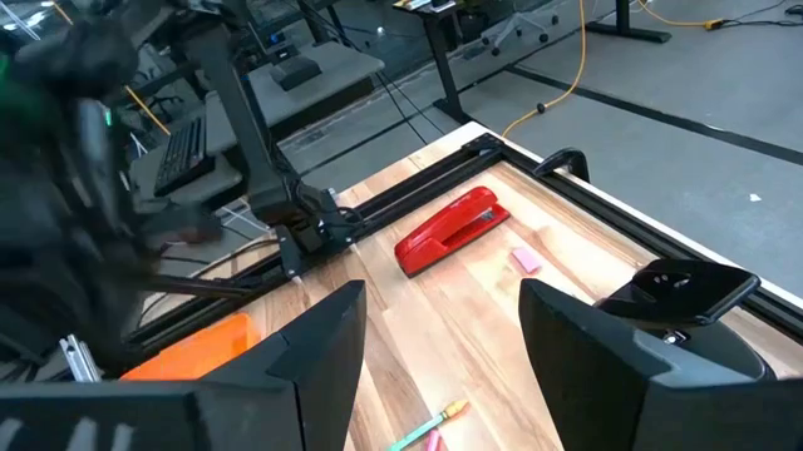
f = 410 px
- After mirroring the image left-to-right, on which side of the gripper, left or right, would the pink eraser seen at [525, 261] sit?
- left
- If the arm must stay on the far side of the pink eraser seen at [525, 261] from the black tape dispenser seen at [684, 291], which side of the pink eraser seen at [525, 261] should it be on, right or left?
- left
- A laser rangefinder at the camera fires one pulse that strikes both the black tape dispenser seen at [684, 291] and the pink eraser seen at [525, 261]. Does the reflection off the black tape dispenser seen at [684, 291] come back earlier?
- yes
